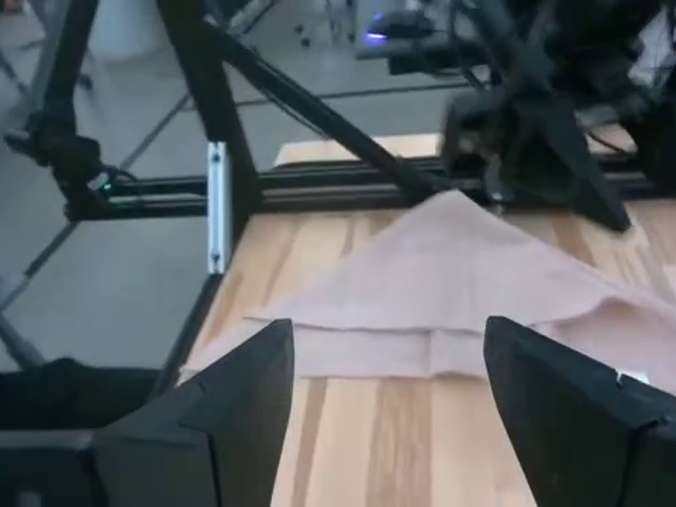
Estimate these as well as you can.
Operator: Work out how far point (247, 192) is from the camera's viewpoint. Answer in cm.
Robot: around 57.6 centimetres
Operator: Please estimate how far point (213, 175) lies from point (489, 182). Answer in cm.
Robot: around 32.1 centimetres
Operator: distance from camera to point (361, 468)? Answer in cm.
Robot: around 33.9 centimetres
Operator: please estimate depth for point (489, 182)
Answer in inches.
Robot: around 20.8 inches
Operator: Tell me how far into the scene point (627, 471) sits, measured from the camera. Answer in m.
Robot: around 0.059 metres
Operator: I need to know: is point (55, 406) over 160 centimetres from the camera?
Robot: no
